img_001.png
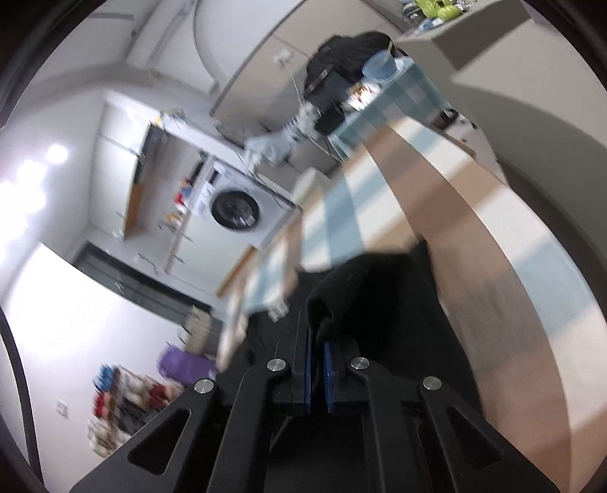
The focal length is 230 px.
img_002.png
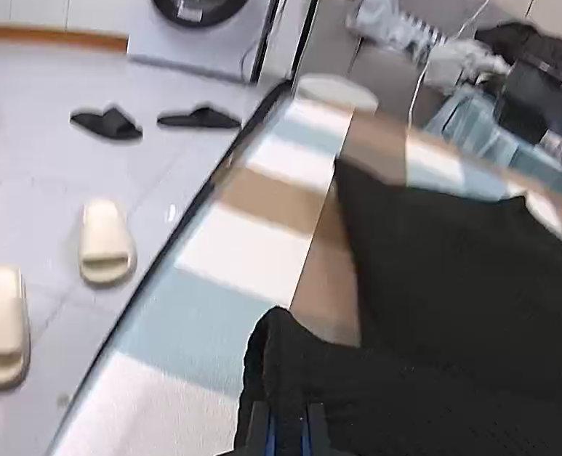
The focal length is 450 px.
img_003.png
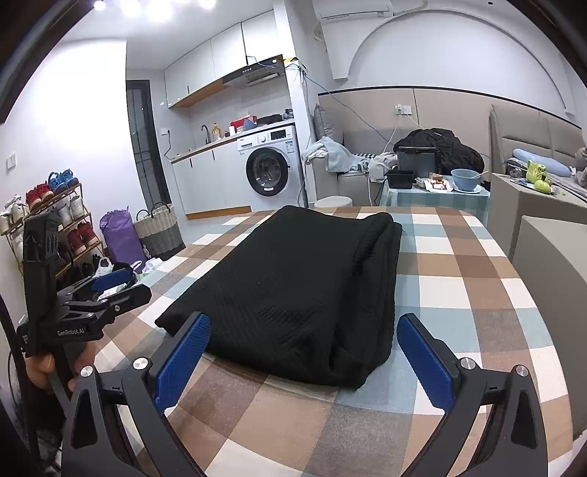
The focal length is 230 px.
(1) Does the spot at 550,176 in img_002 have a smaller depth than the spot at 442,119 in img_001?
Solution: No.
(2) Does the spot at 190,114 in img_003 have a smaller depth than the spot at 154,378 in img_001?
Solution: No.
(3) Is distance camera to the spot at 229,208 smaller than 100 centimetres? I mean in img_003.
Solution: No.
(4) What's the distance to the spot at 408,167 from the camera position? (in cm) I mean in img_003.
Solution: 119.6
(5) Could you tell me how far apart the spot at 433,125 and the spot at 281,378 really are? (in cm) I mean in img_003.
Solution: 275.5
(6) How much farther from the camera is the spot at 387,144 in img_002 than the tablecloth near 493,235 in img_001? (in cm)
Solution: 38.4
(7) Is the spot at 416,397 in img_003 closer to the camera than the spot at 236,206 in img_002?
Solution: Yes.
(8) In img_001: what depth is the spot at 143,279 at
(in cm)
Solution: 240.6
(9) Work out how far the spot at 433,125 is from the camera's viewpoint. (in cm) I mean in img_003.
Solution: 191.1
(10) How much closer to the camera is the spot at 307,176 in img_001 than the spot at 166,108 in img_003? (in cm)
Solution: 61.8
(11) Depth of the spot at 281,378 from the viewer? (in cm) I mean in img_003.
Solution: 18.0
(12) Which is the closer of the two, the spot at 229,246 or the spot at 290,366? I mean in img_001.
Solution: spot at 290,366
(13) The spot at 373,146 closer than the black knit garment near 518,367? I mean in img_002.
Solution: No.
